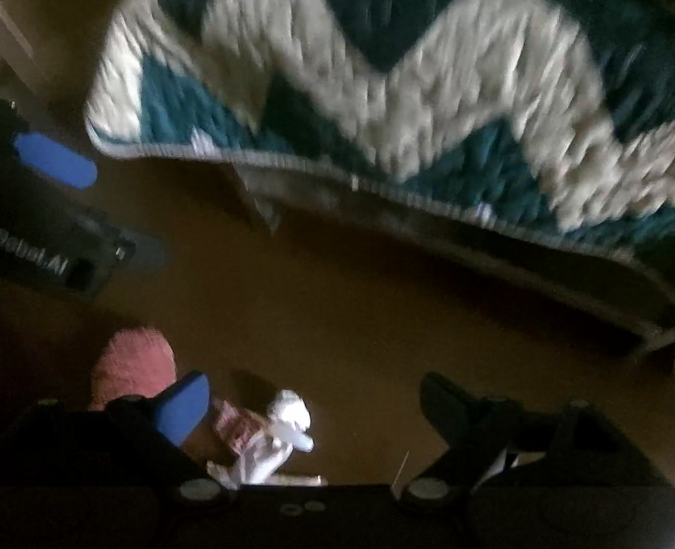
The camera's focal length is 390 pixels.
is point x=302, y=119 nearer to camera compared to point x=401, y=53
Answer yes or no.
No
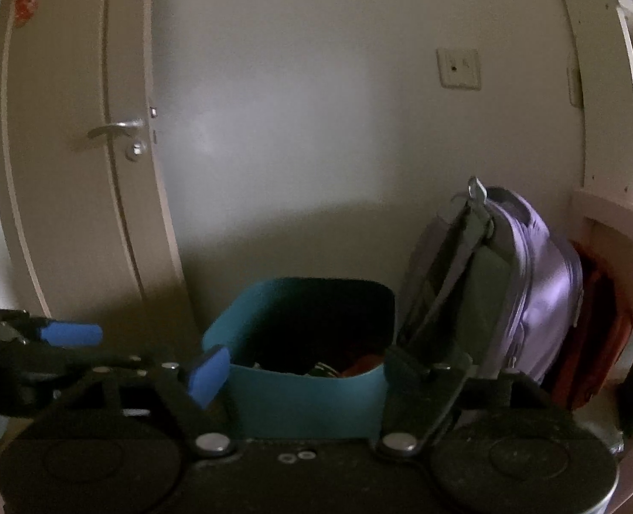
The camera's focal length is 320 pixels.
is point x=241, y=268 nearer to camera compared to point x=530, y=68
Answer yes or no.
No
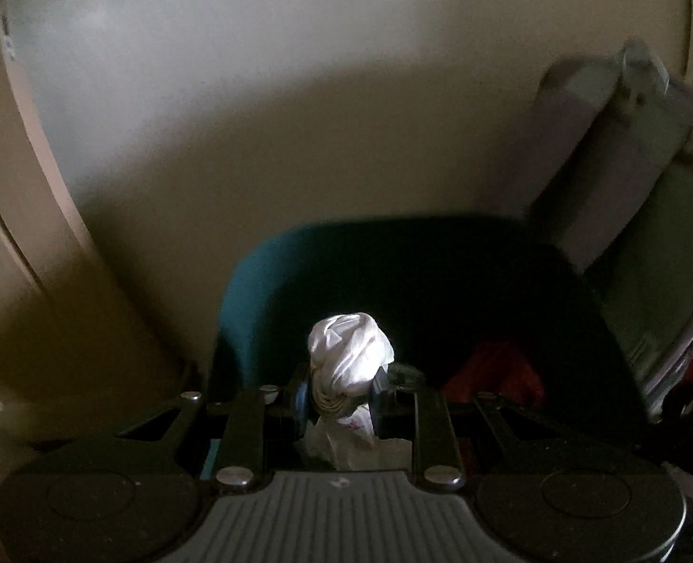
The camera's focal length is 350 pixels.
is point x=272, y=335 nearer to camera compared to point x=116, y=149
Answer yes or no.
Yes
